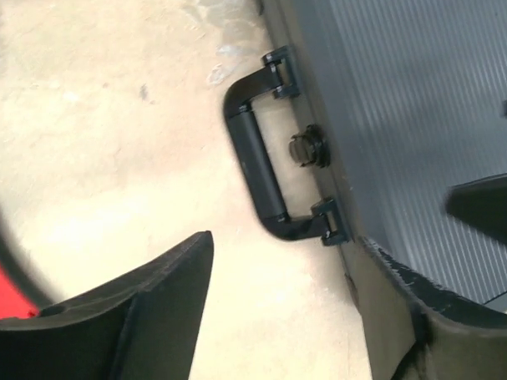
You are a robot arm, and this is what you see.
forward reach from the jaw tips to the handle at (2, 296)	2.7 cm
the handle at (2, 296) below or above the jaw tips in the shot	below
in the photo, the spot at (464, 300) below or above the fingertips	below
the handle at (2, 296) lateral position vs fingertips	20.3 cm to the left
